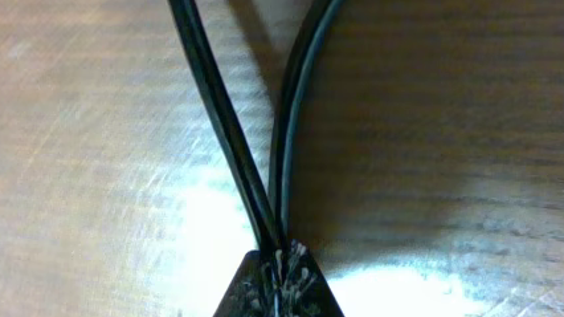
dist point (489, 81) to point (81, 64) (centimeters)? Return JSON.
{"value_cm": 8.4}
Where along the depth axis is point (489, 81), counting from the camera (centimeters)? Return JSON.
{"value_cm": 7.5}
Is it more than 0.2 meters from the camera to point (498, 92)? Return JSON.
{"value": false}
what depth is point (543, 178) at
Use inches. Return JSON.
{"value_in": 3.1}
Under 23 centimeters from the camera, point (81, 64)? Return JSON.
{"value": true}
